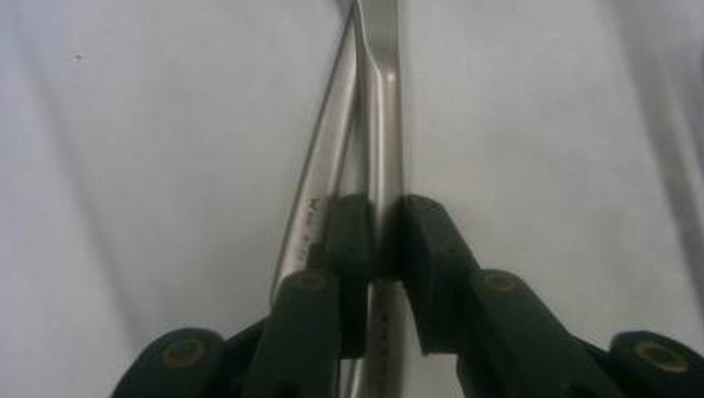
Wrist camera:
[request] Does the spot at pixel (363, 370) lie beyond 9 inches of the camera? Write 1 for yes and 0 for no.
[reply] 0
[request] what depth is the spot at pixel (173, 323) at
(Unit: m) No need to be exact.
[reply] I'd say 0.11 meters.
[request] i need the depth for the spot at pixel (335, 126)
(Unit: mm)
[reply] Maybe 91 millimeters.
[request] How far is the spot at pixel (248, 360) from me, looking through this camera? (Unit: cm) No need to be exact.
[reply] Roughly 6 centimeters.
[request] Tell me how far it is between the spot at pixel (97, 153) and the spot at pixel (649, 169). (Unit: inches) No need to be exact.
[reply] Close to 7 inches.
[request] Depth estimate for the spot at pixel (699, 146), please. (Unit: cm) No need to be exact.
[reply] The spot at pixel (699, 146) sits about 11 centimeters away.
